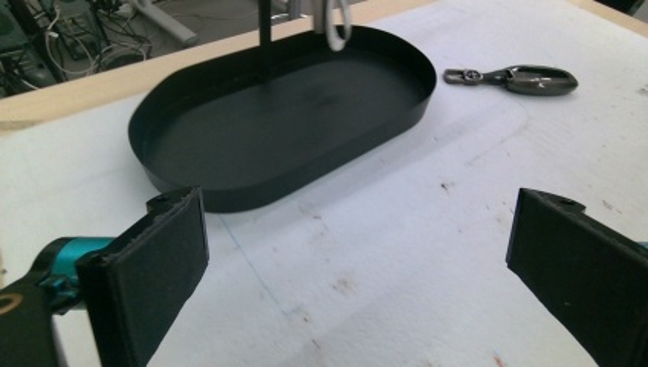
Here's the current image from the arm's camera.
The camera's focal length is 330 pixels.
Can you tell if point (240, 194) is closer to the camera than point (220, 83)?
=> Yep.
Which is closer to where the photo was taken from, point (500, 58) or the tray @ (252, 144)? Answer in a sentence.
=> Of point (500, 58) and the tray @ (252, 144), the lower depth value goes to the tray @ (252, 144).
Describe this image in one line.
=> A wrist-camera view between two black gripper jaws of a white tabletop with a dark rounded container and a small handled tool on it.
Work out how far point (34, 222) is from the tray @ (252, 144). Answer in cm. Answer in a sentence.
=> Measured point to point, point (34, 222) and the tray @ (252, 144) are 16.8 centimetres apart.
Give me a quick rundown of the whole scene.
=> A white, slightly stained work surface holds a black oval container with a low rim and a small dark handled tool. Two black gripper jaws reach in from the left and right edges. Cables and other equipment are visible on the floor past the table edge at the top left.
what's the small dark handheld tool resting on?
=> the white table surface
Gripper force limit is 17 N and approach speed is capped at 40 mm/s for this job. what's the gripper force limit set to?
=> 17 N
